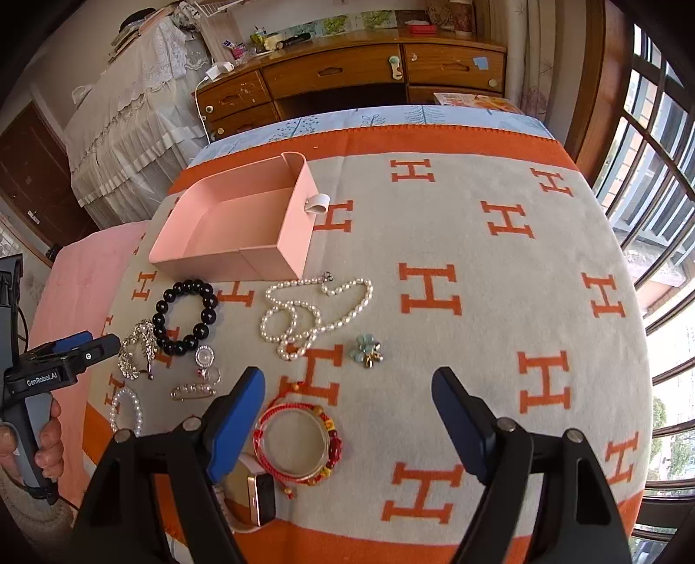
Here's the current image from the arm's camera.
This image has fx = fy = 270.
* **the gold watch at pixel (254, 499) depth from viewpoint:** 13.1 centimetres
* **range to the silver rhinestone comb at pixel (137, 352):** 23.3 centimetres
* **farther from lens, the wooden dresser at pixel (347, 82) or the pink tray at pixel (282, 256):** the wooden dresser
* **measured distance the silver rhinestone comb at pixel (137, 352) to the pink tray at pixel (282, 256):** 22.2 centimetres
